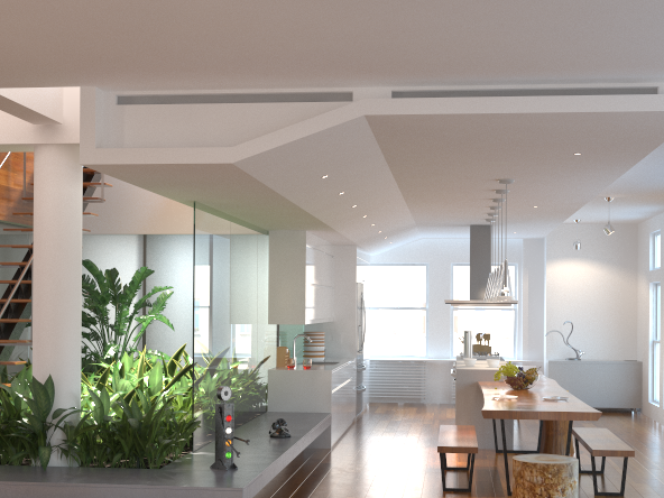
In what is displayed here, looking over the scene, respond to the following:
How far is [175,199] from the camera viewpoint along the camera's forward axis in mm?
7460

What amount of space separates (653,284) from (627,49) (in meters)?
9.30

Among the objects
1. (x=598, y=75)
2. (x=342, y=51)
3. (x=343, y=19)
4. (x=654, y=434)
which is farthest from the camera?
(x=654, y=434)

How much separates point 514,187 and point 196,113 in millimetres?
3800

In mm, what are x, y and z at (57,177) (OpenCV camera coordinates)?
(-1880, -485, 6896)

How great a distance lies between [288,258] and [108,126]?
474cm

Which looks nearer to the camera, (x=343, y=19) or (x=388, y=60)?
(x=343, y=19)

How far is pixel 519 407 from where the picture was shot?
7.61 meters

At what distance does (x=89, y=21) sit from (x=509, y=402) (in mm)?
4959

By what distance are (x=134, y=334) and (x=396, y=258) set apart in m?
5.30

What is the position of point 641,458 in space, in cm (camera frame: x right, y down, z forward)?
(305, 206, 967)

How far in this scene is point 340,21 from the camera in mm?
4364

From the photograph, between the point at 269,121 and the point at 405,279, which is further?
the point at 405,279

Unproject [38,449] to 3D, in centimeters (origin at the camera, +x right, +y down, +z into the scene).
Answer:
(-193, 132, 652)

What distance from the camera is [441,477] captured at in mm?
8526

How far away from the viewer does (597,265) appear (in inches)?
569

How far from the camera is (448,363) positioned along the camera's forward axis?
15.2m

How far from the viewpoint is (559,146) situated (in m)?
6.48

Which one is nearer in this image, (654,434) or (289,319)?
(289,319)

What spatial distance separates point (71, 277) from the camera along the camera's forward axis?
22.7 feet

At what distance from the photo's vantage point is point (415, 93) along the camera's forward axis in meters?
5.64

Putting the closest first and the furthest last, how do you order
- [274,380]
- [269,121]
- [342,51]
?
[342,51] → [269,121] → [274,380]

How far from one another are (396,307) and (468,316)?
112 cm
